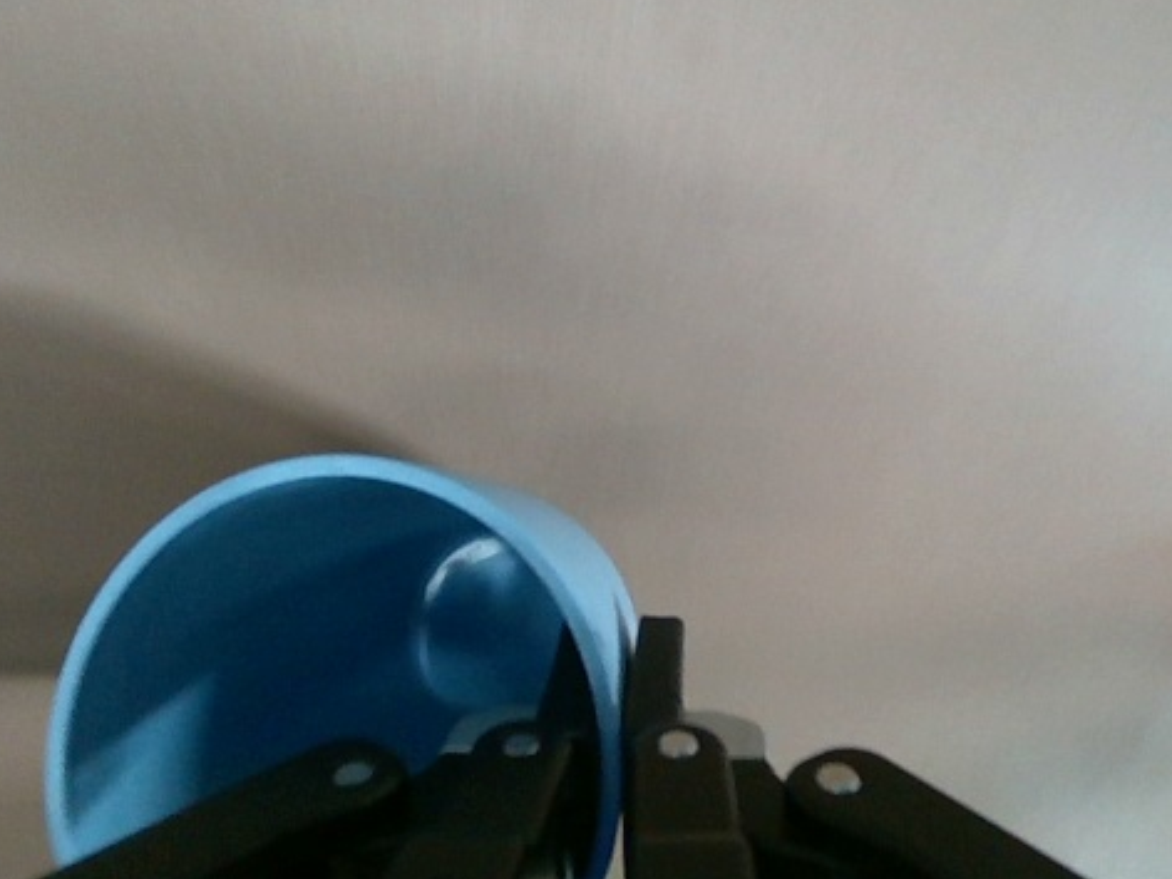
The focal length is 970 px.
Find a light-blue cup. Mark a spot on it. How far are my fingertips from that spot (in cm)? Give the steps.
Where the fingertips would meet: pixel (622, 712), depth: about 16.4 cm
Light-blue cup: pixel (341, 597), depth: about 18.9 cm
Forward = object depth - fingertip depth = 18.9 - 16.4 = 2.5 cm
Right of the fingertips: about -5.7 cm
Down from the fingertips: about -1.3 cm
Total distance = sqrt(forward^2 + right^2 + down^2) = sqrt(2.5^2 + (-5.7)^2 + (-1.3)^2) = 6.4 cm
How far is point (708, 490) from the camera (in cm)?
28.9
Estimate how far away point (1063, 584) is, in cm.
44.1
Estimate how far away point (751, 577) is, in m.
0.315
